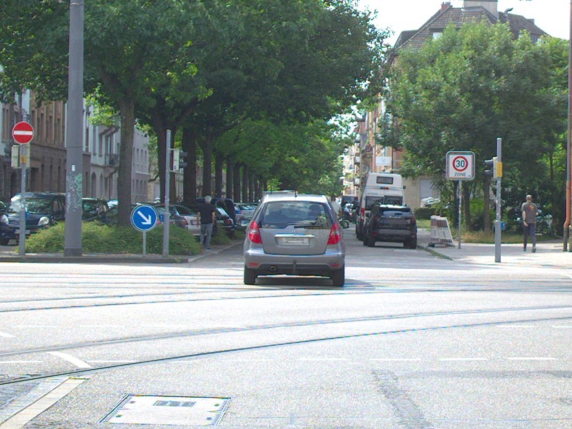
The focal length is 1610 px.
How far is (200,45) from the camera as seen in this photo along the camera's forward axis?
46977 mm

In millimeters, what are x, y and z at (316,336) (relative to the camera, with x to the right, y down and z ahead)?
(326, 1314, 17466)

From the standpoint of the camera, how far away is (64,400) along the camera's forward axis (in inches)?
465

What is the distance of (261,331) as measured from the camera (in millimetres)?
17987

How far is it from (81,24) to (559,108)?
32.9 m

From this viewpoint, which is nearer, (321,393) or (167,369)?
(321,393)

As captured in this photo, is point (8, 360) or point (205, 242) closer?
point (8, 360)

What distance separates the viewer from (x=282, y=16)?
54680 millimetres

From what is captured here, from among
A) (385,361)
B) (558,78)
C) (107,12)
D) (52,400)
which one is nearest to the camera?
(52,400)

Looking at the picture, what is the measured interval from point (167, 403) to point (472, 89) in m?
60.6

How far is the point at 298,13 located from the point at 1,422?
40.0 meters

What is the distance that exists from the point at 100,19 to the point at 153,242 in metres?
7.02

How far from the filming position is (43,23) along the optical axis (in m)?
45.6

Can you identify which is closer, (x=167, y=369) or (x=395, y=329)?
(x=167, y=369)

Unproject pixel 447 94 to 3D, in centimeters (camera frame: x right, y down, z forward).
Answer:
(723, -533, 7184)

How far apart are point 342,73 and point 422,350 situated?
136ft

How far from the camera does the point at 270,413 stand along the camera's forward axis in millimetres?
11390

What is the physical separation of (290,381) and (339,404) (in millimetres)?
1314

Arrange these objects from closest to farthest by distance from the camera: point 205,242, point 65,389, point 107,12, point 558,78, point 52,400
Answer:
point 52,400
point 65,389
point 107,12
point 205,242
point 558,78

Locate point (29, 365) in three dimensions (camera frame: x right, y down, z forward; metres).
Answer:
(-2.25, 1.31, 14.20)

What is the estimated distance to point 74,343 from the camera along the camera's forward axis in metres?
16.2

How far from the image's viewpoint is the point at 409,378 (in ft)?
45.1

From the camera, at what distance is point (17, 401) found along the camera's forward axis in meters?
11.7
